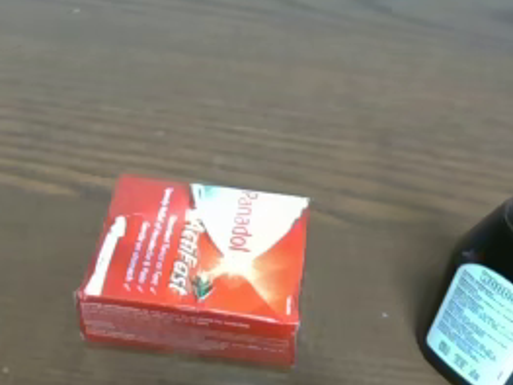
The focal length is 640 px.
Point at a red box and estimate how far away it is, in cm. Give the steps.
Location: (192, 290)
Endpoints: (97, 256), (300, 282)
Span in the image = √((300 - 97)² + (282 - 256)²) = 205 px
True span ≈ 8.0 cm
Depth = focal length · true span / span in the image = 640 · 8.0 / 205 = 25.0 cm
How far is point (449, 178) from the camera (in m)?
0.348
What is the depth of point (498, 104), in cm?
40.2
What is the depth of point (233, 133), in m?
0.358
